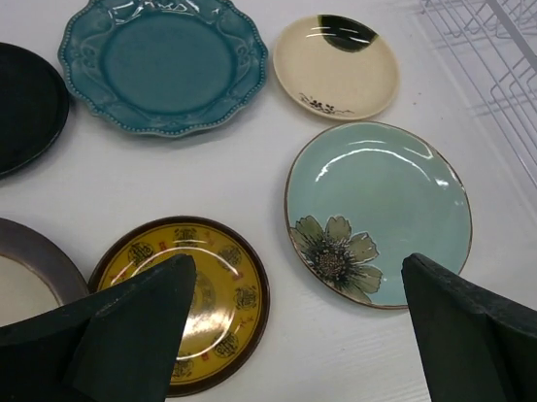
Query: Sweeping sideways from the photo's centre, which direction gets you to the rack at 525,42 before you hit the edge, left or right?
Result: right
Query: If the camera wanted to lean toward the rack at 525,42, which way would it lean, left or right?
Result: right
